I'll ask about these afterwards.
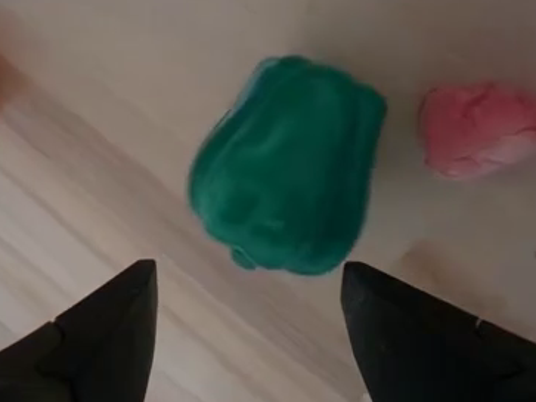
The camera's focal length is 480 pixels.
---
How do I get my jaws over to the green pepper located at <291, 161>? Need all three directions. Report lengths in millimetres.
right by 7 / up by 28 / forward by 5

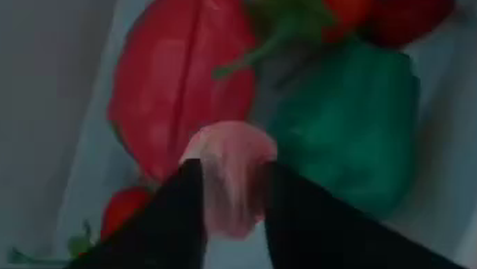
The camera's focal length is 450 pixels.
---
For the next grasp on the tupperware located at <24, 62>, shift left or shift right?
left

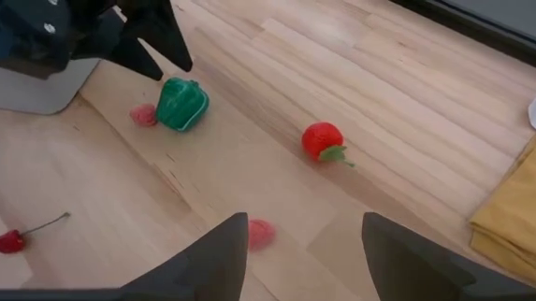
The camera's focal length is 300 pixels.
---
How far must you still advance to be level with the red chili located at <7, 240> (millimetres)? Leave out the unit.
141

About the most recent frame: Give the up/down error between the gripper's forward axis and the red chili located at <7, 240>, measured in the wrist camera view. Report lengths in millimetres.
down by 103

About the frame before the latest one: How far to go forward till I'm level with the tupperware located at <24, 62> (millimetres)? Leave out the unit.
35

